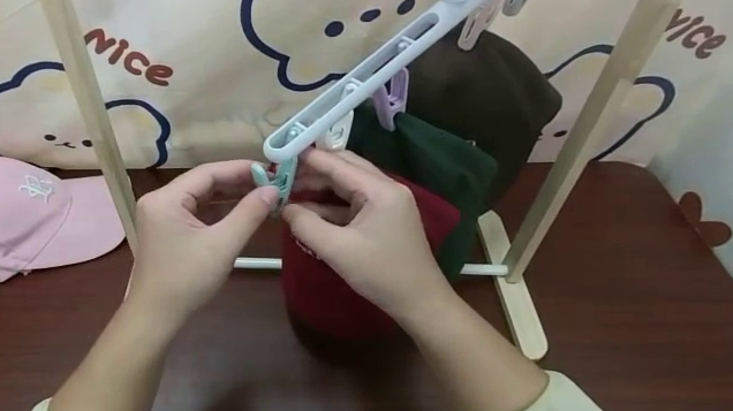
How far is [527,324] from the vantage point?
632mm

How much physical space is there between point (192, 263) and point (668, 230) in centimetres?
64.7

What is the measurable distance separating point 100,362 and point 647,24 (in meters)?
0.446

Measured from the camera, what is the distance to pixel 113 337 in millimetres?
325

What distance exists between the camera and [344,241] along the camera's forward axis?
35.4 cm

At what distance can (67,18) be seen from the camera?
361 millimetres

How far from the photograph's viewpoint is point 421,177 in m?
0.454

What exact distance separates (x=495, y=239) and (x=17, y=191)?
0.567 m

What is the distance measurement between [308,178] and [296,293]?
0.744 ft

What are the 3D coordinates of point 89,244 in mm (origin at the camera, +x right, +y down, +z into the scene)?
(-331, 55, 617)

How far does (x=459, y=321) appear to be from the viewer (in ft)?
1.189

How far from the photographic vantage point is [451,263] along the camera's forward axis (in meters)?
0.519

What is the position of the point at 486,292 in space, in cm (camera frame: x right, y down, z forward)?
(13.3, 11.0, 67.9)

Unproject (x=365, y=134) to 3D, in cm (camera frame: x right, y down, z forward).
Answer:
(-0.1, -6.8, 47.5)

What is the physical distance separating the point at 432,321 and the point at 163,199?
0.186 metres

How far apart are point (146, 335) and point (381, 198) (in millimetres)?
172

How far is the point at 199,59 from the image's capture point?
556 mm

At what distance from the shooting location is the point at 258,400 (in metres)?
0.543
